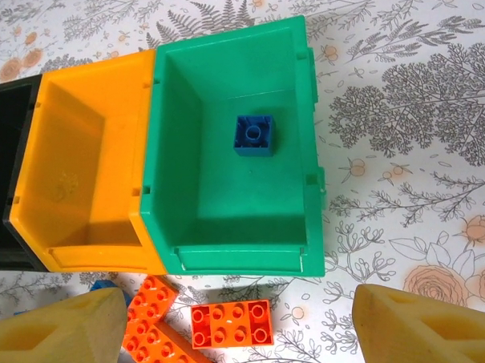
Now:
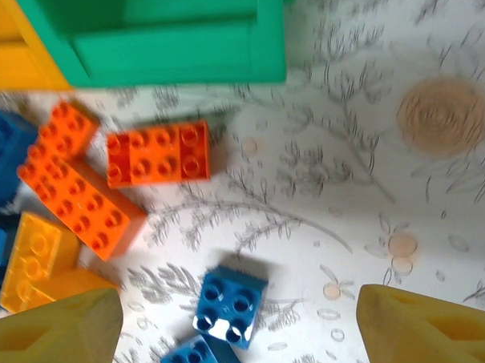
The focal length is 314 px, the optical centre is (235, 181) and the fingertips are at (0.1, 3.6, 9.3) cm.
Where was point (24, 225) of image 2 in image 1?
out of view
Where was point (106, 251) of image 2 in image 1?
out of view
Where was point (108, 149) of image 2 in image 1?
[192, 318]
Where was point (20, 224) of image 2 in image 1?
out of view
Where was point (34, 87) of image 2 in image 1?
[136, 270]
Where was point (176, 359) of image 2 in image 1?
out of view
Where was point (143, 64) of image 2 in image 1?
[224, 263]
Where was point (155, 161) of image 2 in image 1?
[231, 329]
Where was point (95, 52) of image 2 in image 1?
[191, 257]
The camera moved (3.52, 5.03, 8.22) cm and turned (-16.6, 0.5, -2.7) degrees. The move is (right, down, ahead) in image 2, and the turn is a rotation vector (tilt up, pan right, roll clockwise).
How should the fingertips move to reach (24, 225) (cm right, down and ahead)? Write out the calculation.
Match in image 1: out of view, so can't triangulate
Depth by eye ≈ 19.5 cm
Right of the camera ≈ -13.3 cm
Down from the camera ≈ 2.8 cm
Offset = (right, down, depth) - fingertips = (-13.3, 2.8, 19.5) - (0.1, 3.6, 9.3) = (-13.4, -0.8, 10.2) cm
Between the fingers? no
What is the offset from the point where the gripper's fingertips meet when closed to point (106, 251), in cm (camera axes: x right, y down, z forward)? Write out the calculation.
Match in image 1: out of view, so can't triangulate
Depth by eye ≈ 18.2 cm
Right of the camera = (x - centre x) · depth / focal length = (106 - 235) · 18.2 / 314 = -7.5 cm
Down from the camera = (y - centre y) · depth / focal length = (251 - 181) · 18.2 / 314 = 4.1 cm
Offset = (right, down, depth) - fingertips = (-7.5, 4.1, 18.2) - (0.1, 3.6, 9.3) = (-7.6, 0.5, 8.9) cm
Between the fingers? no
